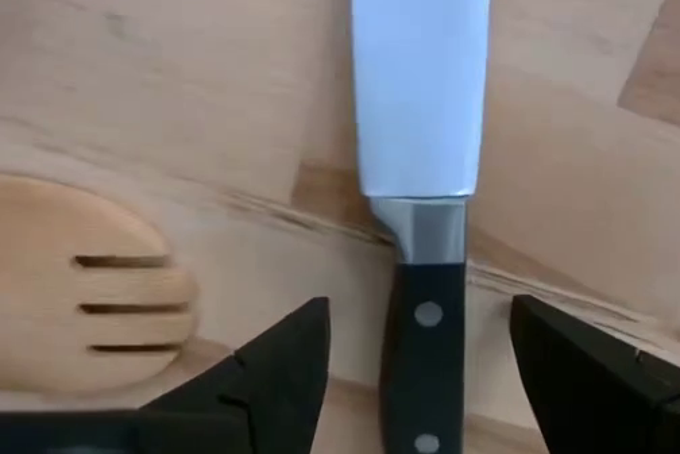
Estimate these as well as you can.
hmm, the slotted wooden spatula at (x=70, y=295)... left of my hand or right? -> left
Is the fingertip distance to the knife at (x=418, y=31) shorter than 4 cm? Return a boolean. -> false
